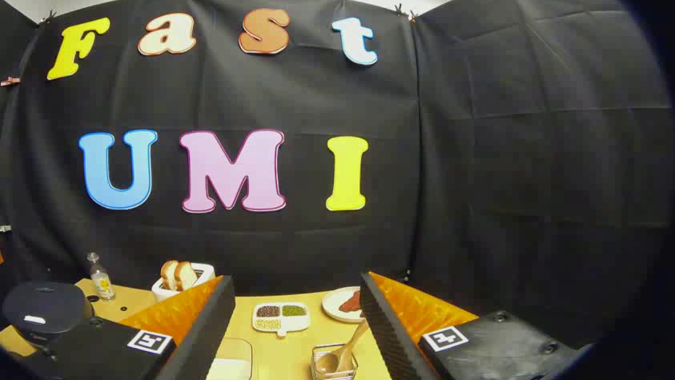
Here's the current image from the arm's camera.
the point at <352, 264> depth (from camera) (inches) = 40.4
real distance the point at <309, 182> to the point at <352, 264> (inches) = 16.9
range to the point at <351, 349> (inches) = 16.3
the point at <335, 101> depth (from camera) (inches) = 37.1
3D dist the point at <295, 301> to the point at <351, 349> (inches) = 15.1
